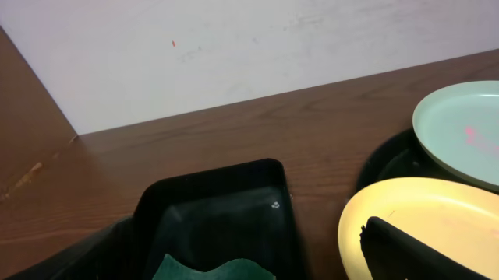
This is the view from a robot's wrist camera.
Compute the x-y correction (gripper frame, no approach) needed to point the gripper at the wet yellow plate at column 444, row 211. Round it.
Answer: The gripper should go 19 centimetres right and 10 centimetres down.
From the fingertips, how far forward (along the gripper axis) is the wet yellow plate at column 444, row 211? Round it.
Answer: Around 12 centimetres to go.
